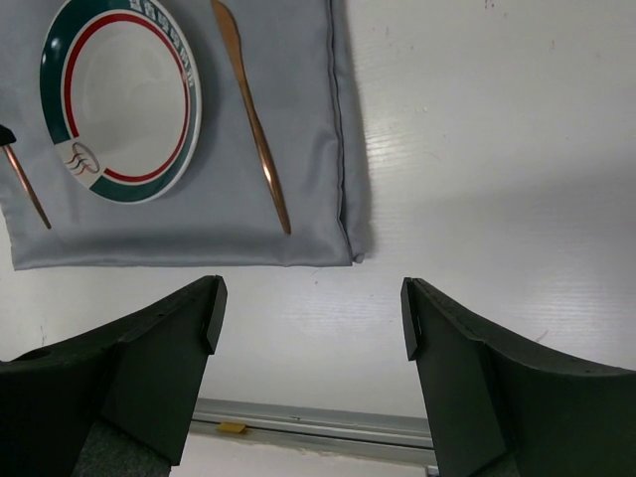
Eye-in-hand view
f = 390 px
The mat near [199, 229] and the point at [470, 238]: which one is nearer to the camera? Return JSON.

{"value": "point at [470, 238]"}

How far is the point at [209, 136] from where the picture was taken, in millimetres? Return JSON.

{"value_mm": 362}

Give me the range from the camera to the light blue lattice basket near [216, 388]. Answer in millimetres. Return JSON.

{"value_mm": null}

